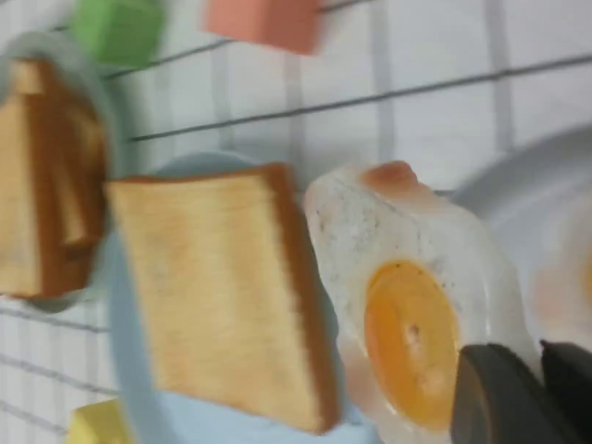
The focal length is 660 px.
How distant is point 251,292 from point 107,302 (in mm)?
130

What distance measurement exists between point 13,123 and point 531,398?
13.89 inches

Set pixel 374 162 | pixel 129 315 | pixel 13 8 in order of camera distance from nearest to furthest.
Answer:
pixel 374 162
pixel 129 315
pixel 13 8

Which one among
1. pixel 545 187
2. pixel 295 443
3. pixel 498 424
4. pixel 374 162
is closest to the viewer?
pixel 498 424

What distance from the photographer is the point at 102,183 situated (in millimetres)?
385

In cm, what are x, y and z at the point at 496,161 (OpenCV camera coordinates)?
(6.4, -1.9, 21.5)

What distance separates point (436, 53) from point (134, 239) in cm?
17.3

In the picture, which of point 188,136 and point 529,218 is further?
point 188,136

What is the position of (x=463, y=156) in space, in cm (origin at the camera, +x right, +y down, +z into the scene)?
(6.1, -2.4, 24.4)

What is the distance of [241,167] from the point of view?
0.296 meters

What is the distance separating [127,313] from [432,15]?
235 mm

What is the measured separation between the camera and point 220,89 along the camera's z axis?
0.331 metres

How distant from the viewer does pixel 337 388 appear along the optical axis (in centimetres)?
28.1

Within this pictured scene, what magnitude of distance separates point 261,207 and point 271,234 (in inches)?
0.44

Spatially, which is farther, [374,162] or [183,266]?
[183,266]

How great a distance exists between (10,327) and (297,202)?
1.108ft

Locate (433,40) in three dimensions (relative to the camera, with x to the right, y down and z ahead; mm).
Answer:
(51, -67, 251)

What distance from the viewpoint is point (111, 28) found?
33.8 centimetres

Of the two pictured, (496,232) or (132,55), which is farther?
(132,55)

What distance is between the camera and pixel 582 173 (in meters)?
0.211

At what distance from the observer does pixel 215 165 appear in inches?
12.16

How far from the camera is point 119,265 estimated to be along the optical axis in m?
0.373

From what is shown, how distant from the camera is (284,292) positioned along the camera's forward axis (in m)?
0.268
